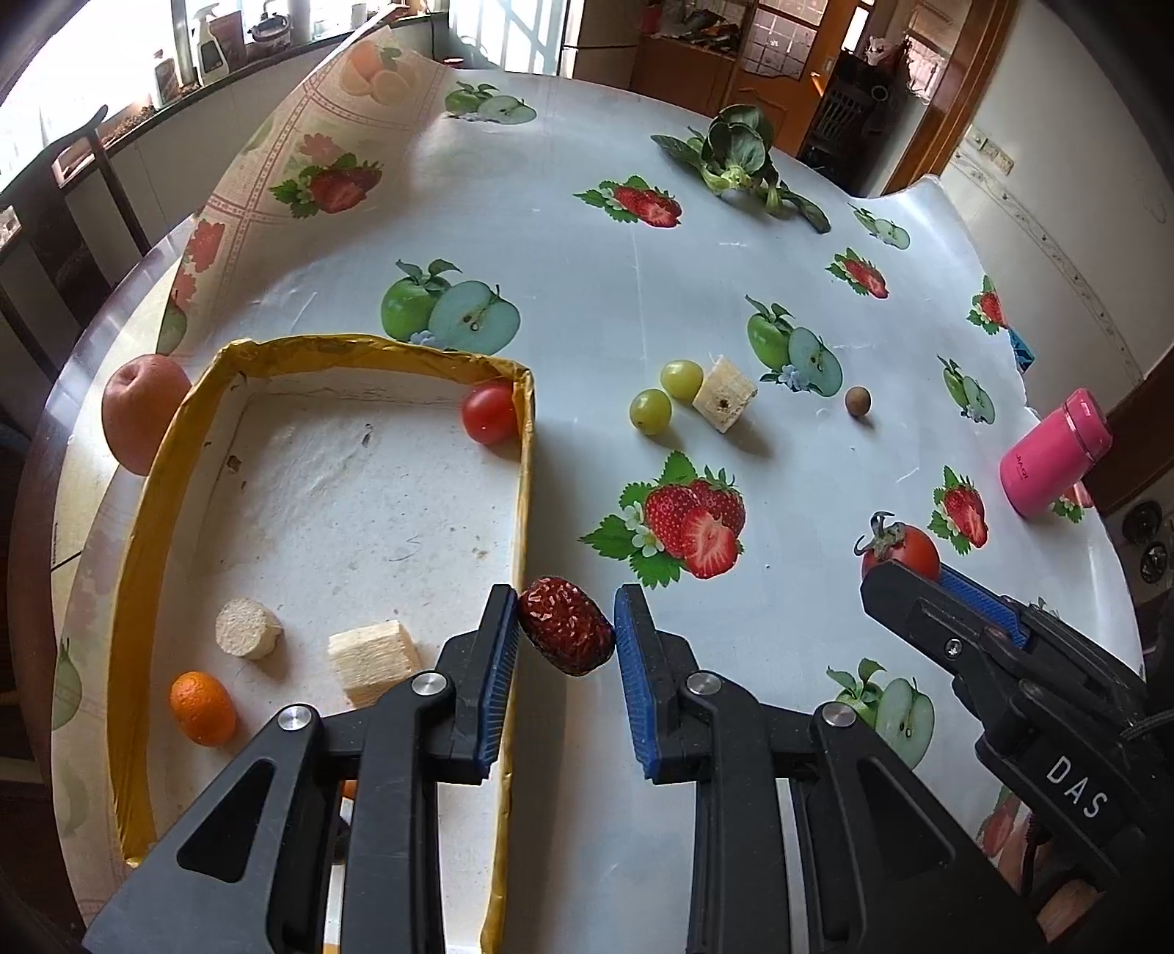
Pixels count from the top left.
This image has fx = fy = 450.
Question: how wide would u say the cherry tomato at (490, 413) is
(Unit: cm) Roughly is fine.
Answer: 3 cm.

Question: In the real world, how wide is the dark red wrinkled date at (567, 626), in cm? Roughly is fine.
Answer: 2 cm.

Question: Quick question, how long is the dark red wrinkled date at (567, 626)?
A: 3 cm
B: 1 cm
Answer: A

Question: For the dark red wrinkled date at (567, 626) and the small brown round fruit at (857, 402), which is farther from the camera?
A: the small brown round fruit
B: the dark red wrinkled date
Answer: A

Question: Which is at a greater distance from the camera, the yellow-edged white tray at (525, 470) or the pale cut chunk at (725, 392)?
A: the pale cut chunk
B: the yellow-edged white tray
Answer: A

